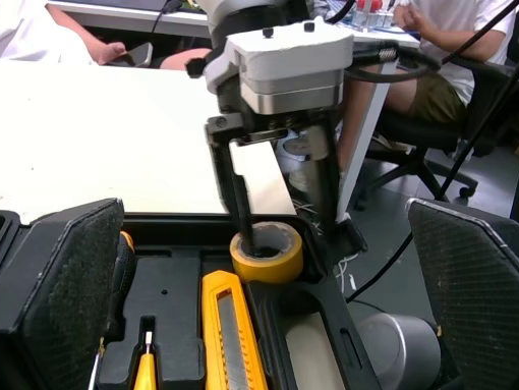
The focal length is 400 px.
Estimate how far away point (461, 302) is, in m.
0.08
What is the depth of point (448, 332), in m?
0.08
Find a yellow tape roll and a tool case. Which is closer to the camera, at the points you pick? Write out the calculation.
Yellow tape roll: at (280, 267), depth ≈ 24.6 cm
Tool case: at (13, 323), depth ≈ 5.4 cm
Compare the depths: 5.4 < 24.6
Closer to the camera: tool case
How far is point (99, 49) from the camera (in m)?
0.94
